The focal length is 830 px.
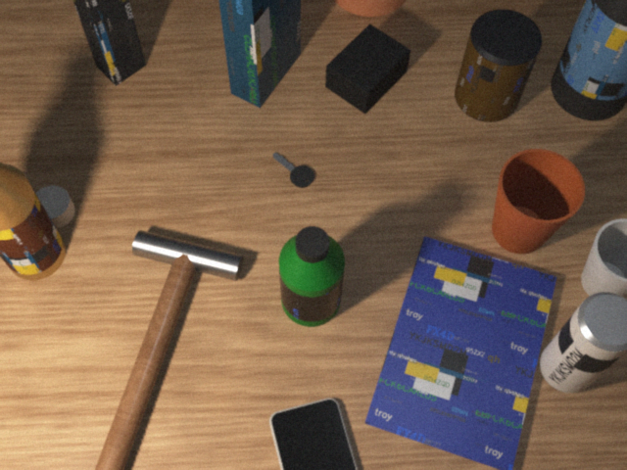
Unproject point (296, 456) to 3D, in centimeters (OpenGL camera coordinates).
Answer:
(-1.6, -20.4, -76.4)

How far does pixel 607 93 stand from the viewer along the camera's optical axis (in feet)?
2.941

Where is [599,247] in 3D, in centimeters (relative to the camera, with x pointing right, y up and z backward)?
(28.5, -1.2, -82.9)

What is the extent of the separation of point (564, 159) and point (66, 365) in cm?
52.5

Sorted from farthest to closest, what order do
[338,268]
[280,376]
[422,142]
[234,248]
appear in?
[422,142] > [234,248] > [280,376] > [338,268]

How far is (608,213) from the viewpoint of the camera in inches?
35.03

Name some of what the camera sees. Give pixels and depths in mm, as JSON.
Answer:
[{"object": "can", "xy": [497, 65], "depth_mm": 847}, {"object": "bottle", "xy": [312, 277], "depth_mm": 739}, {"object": "key", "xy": [297, 172], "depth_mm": 905}]

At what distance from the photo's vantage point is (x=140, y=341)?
0.820m

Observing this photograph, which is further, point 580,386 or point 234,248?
point 234,248

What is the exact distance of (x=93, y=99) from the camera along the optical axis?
0.949 metres

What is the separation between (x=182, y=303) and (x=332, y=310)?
0.149 meters

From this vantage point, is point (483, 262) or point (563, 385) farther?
point (483, 262)

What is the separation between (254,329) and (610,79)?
1.495ft

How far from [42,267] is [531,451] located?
0.507 metres

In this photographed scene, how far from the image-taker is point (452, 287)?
2.755ft

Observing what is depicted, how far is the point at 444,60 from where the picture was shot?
97.9cm

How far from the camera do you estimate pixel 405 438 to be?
0.781 metres

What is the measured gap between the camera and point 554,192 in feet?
2.769
